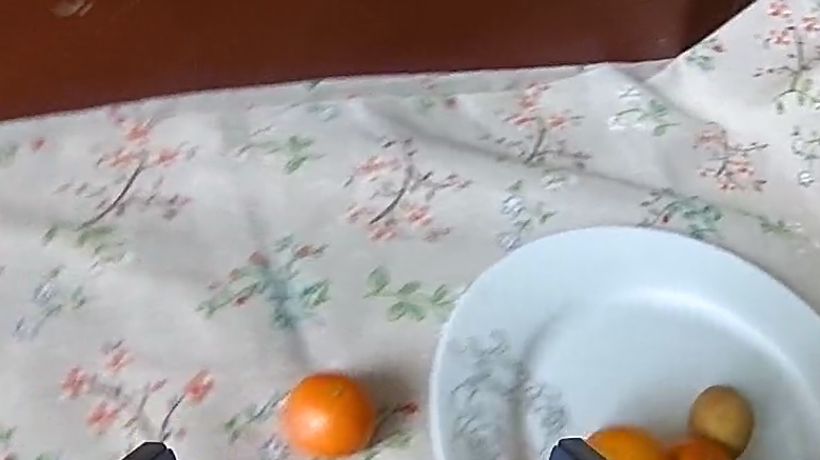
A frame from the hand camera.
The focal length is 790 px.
<question>If you were aiming the camera, would you swing it left or right to put the white plate seen at 589,330 dead centre?
A. right
B. left</question>
<answer>A. right</answer>
<question>Were the photo reflected across its horizontal midline, where would the white plate seen at 589,330 end up, right or left?
A. left
B. right</question>
<answer>B. right</answer>
